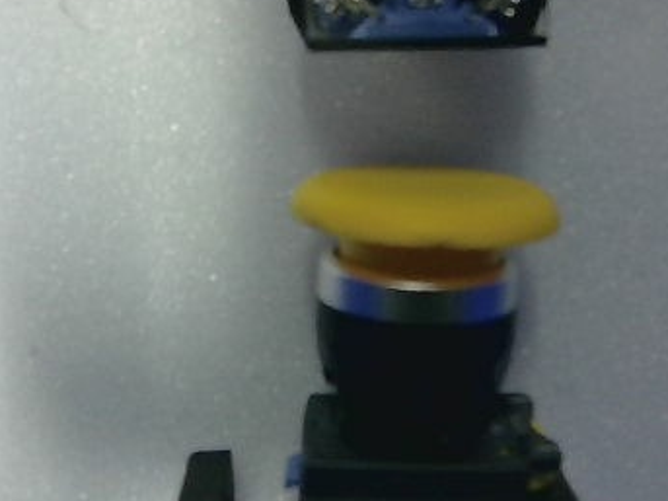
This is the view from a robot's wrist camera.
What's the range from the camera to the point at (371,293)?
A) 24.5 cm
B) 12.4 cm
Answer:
B
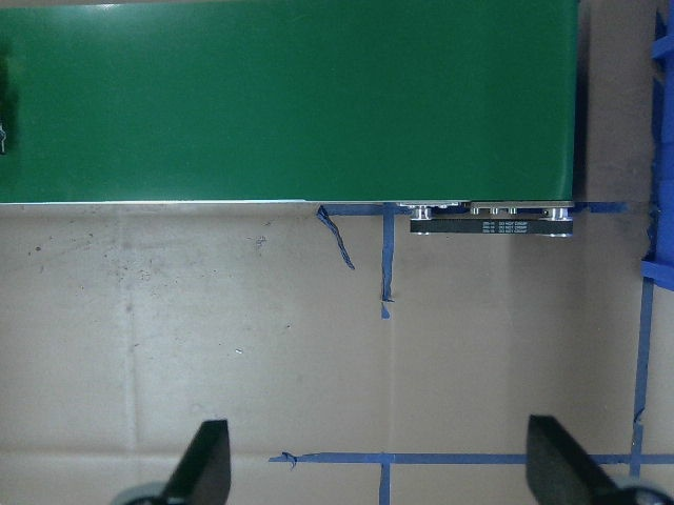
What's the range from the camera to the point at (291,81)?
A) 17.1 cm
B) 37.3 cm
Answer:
B
